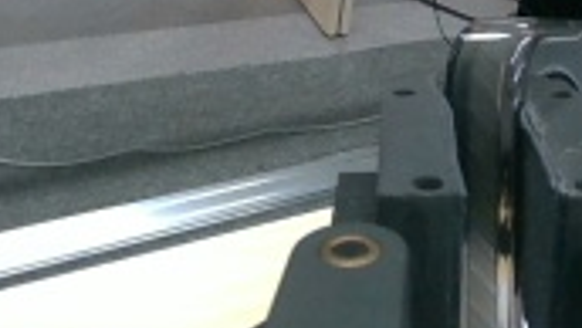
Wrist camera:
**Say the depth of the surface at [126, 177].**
57.6 inches.

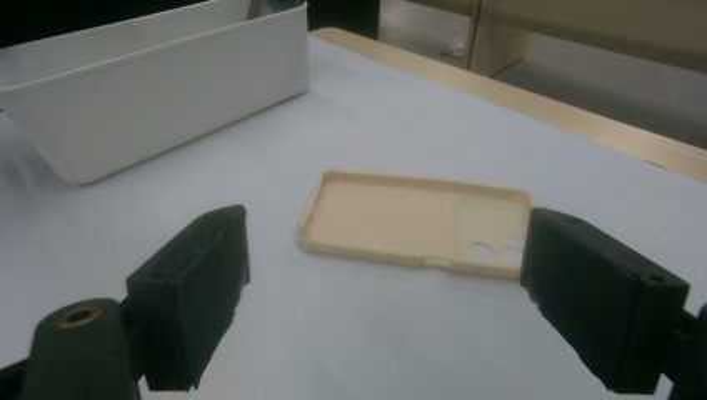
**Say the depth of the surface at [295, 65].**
15.3 inches.

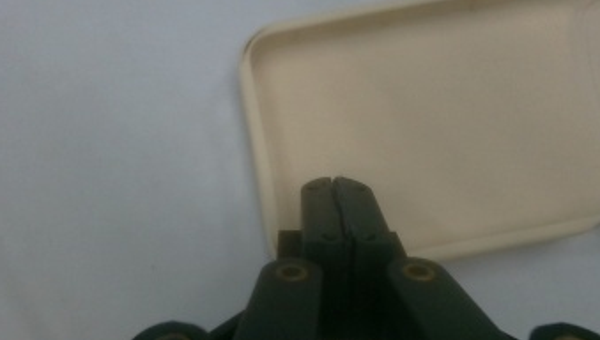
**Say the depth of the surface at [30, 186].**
4.9 inches.

